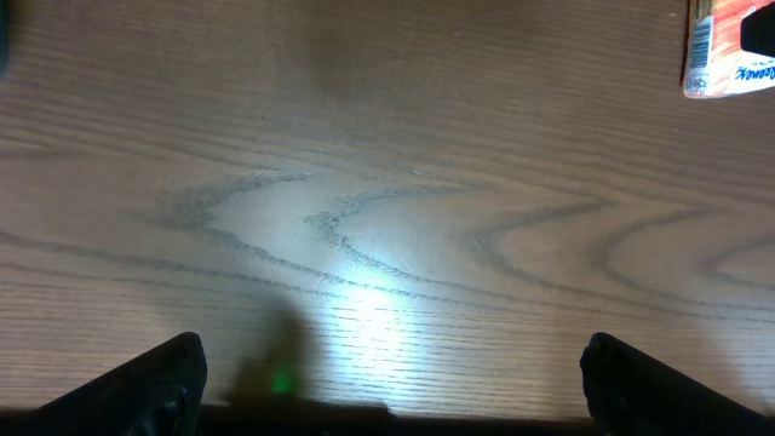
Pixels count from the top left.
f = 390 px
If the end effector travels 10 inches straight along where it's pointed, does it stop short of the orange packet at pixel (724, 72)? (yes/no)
no

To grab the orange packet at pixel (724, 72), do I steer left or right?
That's right.

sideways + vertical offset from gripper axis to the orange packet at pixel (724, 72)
Go 8.3 inches to the right and 1.9 inches up.

